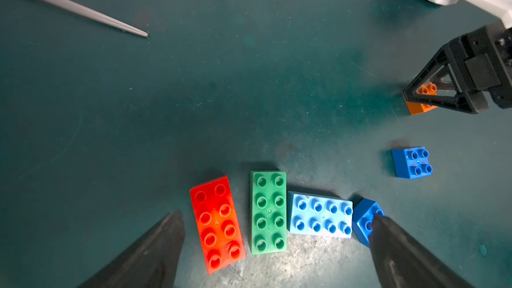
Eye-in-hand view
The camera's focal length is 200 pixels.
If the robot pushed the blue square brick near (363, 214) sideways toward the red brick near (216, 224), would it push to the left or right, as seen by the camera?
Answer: left
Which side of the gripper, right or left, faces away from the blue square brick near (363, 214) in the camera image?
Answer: left
